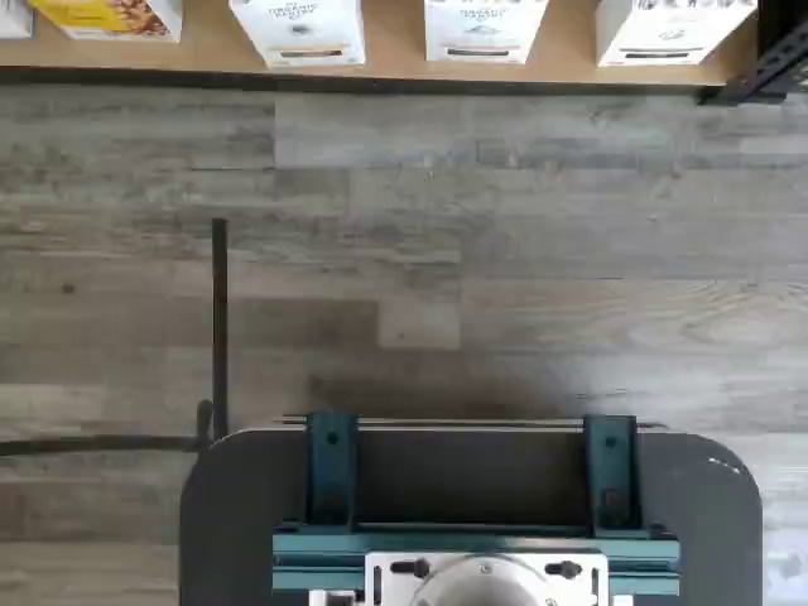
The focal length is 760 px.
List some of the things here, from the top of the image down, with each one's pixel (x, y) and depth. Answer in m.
- white cardboard box: [457, 30]; 0.816 m
- white cardboard box: [628, 32]; 0.803 m
- white cardboard box: [311, 32]; 0.821 m

